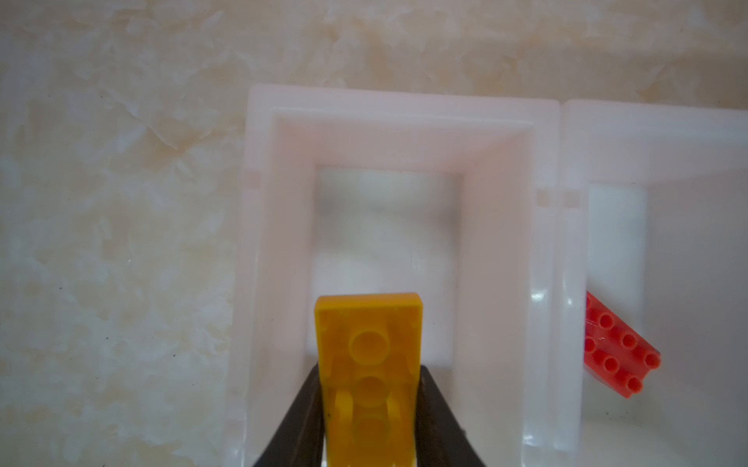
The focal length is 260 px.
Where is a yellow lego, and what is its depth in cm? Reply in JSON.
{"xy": [367, 326], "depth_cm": 7.7}
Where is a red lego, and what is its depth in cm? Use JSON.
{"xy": [621, 357], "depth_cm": 15.0}
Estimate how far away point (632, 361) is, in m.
0.15
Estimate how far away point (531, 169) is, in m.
0.10
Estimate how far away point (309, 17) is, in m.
0.18
